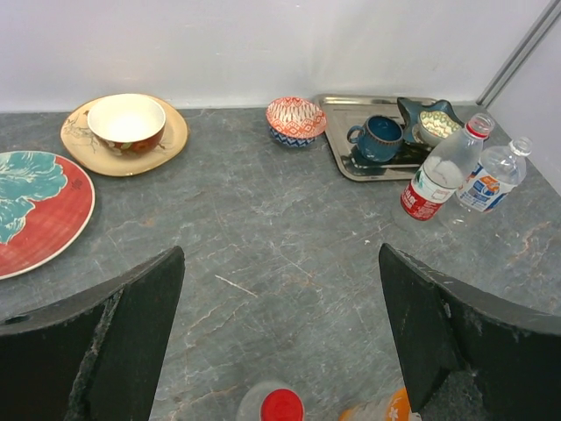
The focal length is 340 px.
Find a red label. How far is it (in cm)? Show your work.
Pixel: (415, 205)
Endpoints: (402, 194), (433, 214)
Span in pixels = √((433 − 402)² + (214 − 194)²) = 37 px
True span ≈ 5.8 cm
Distance from the camera = focal length × true span / span in pixels = 340 × 5.8 / 37 = 53.3 cm
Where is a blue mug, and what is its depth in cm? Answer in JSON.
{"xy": [379, 140], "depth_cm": 63.9}
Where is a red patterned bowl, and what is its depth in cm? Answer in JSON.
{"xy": [296, 122], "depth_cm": 69.2}
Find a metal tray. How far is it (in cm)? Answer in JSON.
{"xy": [345, 110], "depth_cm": 77.9}
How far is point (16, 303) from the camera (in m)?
0.42
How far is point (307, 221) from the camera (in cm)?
57.6
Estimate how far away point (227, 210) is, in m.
0.56
